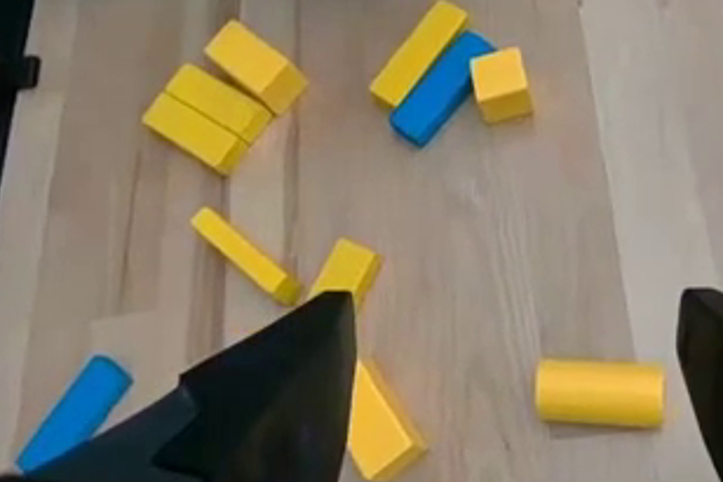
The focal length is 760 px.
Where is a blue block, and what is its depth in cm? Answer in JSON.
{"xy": [437, 92], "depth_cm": 45.8}
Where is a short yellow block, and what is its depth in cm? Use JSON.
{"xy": [240, 50], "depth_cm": 49.0}
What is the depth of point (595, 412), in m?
0.362
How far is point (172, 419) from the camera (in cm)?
6.7
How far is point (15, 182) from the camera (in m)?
0.532
